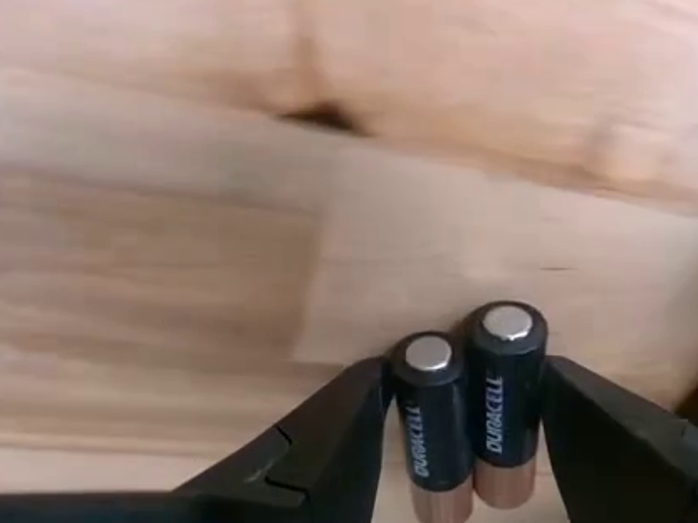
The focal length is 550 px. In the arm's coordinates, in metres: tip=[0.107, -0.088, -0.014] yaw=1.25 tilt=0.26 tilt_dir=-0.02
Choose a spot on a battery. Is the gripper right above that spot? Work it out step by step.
Battery: pixel (427, 367)
Spot straight below the gripper: (466, 380)
Error right in the image ≈ -0.009 m
Error up in the image ≈ 0.010 m
Image right, in the arm's axes = (cos(yaw), sin(yaw)) = (cos(1.25), sin(1.25)) = (0.315, 0.949)
Image up, in the arm's axes = (-sin(yaw), cos(yaw)) = (-0.949, 0.315)
Move = error right × image right + error up × image up = -0.009 × (0.315, 0.949) + 0.010 × (-0.949, 0.315) = (-0.012, -0.005) m
Target = tip + move = (0.107, -0.088) + (-0.012, -0.005) = (0.095, -0.093) m
Length of the move = √((-0.012)² + (-0.005)²) = 0.013 m
Lined up (within 0.02 m)? 0.013 < 0.02, so yes
